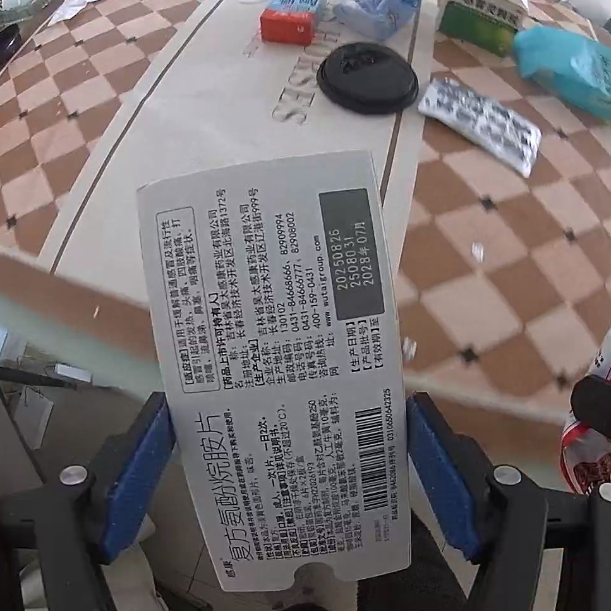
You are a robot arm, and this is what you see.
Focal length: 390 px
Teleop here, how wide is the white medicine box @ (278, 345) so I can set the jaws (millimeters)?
In reality, the white medicine box @ (278, 345) is 70 mm wide.
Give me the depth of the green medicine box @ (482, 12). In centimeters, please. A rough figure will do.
The green medicine box @ (482, 12) appears at a camera distance of 28 cm.
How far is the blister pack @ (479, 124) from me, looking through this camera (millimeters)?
The blister pack @ (479, 124) is at a depth of 280 mm.
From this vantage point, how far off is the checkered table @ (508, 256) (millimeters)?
Measured from the camera, the checkered table @ (508, 256) is 253 mm away.
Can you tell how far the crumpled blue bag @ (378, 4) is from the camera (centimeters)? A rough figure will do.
Relative to the camera, the crumpled blue bag @ (378, 4) sits at a depth of 30 cm.
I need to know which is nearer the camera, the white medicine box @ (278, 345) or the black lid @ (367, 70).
Of the white medicine box @ (278, 345) and the black lid @ (367, 70), the camera is closer to the white medicine box.
